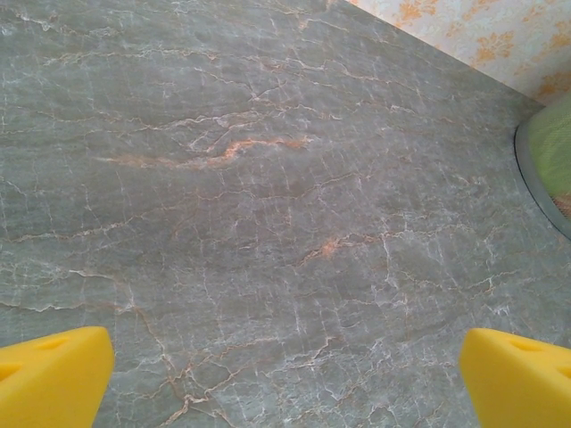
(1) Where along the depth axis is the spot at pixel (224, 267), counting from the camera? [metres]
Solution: around 0.248 m
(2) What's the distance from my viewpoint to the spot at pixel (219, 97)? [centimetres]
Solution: around 30.2 cm
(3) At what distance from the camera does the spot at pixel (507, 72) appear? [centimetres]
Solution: around 53.7 cm
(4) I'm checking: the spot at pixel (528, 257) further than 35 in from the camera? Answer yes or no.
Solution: no
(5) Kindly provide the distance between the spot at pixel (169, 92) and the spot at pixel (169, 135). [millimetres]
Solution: around 42 mm
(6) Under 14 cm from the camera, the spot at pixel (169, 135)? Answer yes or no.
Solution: no
